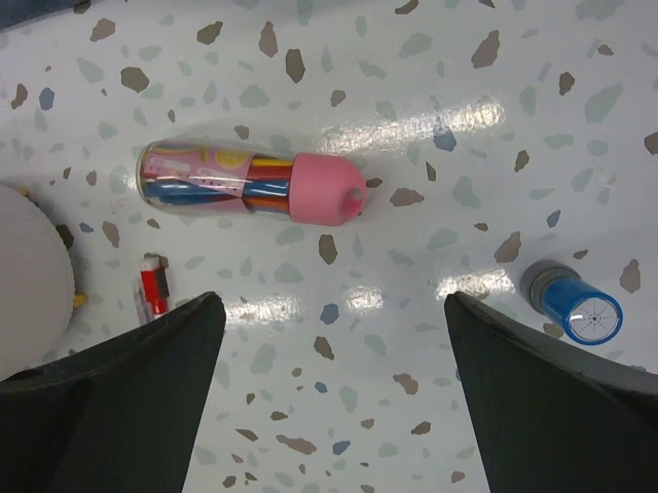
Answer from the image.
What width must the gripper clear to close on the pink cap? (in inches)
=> 1.7
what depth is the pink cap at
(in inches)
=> 8.8
